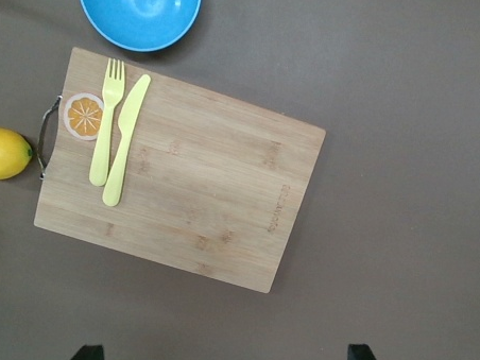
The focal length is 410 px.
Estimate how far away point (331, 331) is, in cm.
59.5
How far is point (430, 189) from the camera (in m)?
0.56
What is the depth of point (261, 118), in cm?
52.0
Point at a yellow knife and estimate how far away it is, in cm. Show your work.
Position in the image: (127, 118)
Edges: (107, 205), (139, 78)
Apparent size = √((139 − 107)² + (205 − 78)²) = 131 px
True size ≈ 16.5 cm
Depth = focal length × true size / apparent size = 410 × 16.5 / 131 = 51.6 cm
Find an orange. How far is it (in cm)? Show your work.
Position in the image: (83, 113)
Edges: (77, 137), (87, 93)
Apparent size = √((87 − 77)² + (137 − 93)²) = 45 px
True size ≈ 5.5 cm
Depth = focal length × true size / apparent size = 410 × 5.5 / 45 = 50.1 cm
